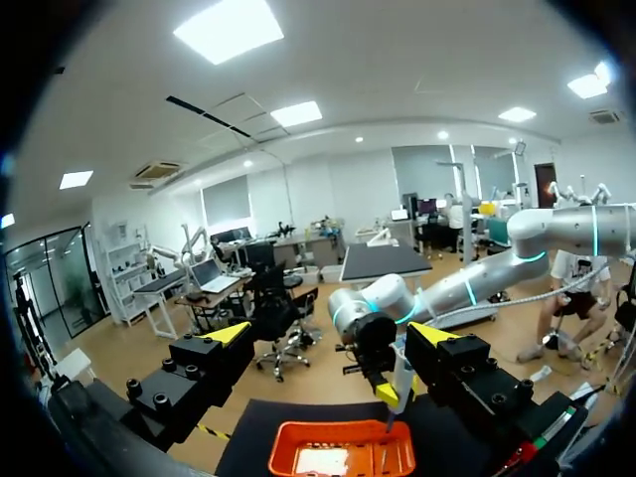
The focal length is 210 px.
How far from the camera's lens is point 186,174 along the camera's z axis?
3.37 meters

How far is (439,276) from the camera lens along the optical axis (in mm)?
2922

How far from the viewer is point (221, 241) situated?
530.4cm

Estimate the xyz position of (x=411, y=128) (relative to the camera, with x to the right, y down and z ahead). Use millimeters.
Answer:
(1513, -2153, 3129)

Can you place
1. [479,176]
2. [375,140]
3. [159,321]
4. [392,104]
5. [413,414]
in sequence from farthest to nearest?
1. [479,176]
2. [375,140]
3. [159,321]
4. [392,104]
5. [413,414]

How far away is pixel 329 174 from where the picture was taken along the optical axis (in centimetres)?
473.3

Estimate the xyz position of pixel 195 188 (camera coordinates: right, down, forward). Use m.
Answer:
(-3.636, -1.658, 4.812)

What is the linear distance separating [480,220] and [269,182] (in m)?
4.79

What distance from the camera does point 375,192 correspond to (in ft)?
15.47

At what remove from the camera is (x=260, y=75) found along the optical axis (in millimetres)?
1343

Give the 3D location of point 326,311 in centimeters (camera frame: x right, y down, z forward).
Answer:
(-1.4, 81.0, 263.3)

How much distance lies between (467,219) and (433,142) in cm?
336.8

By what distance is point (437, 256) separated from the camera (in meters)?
3.81

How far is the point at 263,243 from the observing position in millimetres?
3738

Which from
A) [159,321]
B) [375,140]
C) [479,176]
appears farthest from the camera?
[479,176]

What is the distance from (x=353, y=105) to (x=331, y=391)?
3.21 meters

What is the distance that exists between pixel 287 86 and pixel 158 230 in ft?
14.35

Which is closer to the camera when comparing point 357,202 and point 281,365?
point 281,365

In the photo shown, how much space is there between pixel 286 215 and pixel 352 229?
5.402 ft

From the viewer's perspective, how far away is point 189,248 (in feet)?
8.05

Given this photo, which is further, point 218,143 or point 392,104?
point 218,143

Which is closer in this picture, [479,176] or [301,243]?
[301,243]

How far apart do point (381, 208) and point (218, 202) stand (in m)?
4.39
